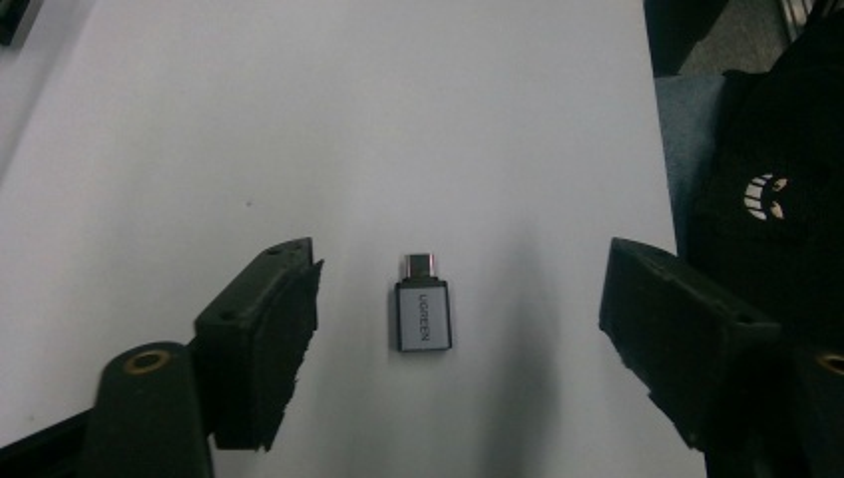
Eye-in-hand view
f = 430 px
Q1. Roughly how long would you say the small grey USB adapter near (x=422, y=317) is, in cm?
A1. 2.7 cm.

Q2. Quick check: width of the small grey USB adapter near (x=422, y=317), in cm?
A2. 1.4 cm.

